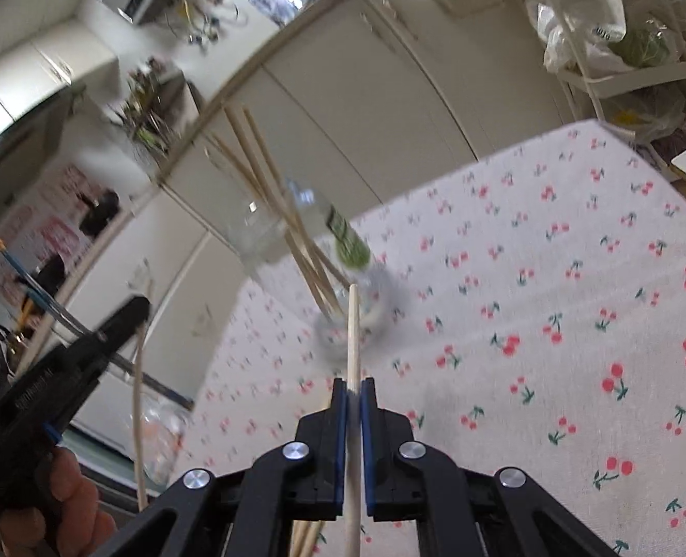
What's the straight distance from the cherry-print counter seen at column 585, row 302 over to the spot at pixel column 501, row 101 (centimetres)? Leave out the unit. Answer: 85.3
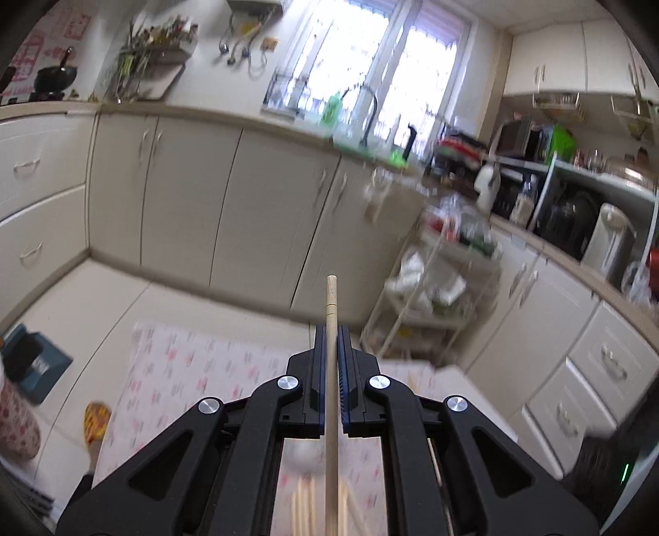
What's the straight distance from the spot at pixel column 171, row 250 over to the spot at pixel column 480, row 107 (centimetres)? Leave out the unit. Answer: 205.0
